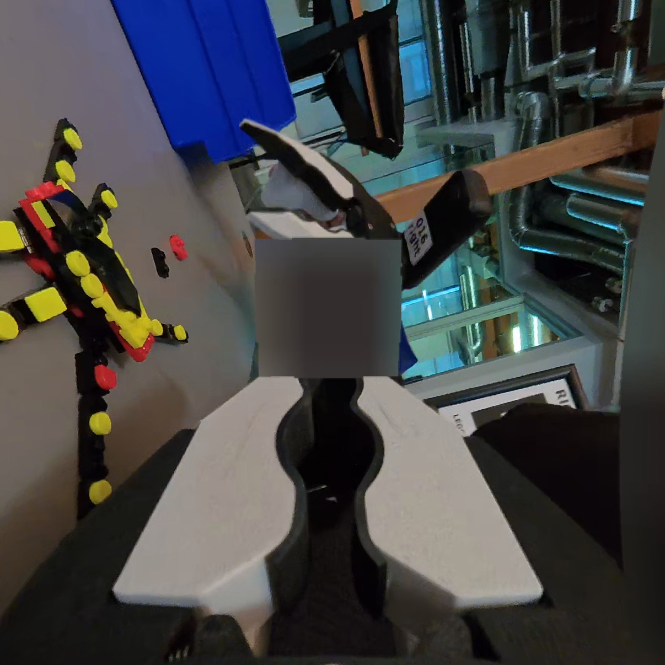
From where this photo was taken, how far away is pixel (269,454)? [cm]
8.7 centimetres
Which is farther from the spot the photo was taken from, pixel (196,580) or pixel (228,451)?
Pixel (228,451)
From where this photo was taken, how far away is pixel (472,476)? [cm]
8.1 centimetres
Would you say pixel (277,15) sits under 1000 centimetres away from the camera?
Yep
Tell me how far into the scene pixel (338,653) sits, measured from the camera. [cm]
17.6 centimetres
Tell me if pixel (602,47) is beyond 700 centimetres from the camera.
Nope
What's the distance between pixel (196,580) and pixel (228,451)? [cm]
2.9 centimetres
